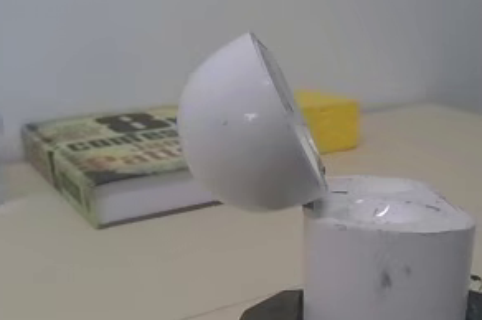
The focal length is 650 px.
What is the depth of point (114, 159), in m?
0.505
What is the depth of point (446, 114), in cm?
81.3
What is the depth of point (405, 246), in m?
0.072
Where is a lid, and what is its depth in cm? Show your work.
Position in the image: (248, 149)
Endpoints: (209, 57), (274, 208)
Span in the image = √((274 − 209)² + (208 − 57)²) = 164 px
Actual span ≈ 1.9 cm
Depth = focal length × actual span / span in the image = 650 × 1.9 / 164 = 7.5 cm
